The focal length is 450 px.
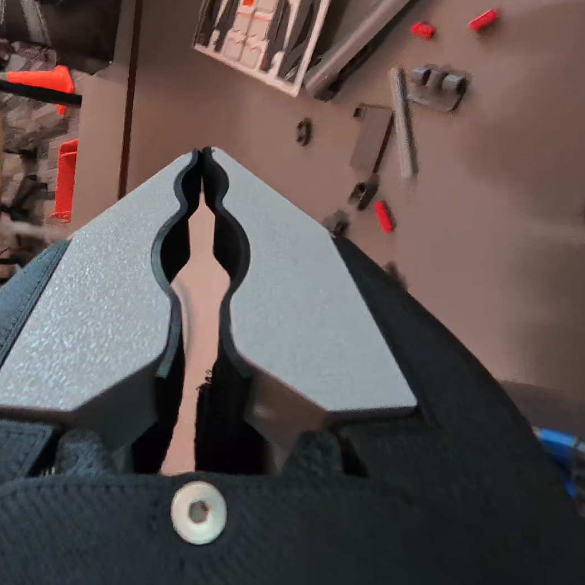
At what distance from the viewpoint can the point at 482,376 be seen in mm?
79

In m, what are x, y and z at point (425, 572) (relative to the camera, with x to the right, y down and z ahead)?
(0.012, 0.026, 0.055)

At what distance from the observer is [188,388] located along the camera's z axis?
35.5cm

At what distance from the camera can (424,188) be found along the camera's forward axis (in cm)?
21.7

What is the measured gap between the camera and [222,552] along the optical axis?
5.2cm

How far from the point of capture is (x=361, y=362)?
77 mm

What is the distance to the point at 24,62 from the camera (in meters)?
3.607

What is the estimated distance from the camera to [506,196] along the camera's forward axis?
19.4 cm

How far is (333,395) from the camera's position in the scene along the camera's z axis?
0.072m

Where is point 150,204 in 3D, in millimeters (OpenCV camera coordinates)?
(-34, -21, 99)

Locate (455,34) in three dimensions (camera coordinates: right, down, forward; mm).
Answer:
(71, -117, 199)

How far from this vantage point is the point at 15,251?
3.827 meters
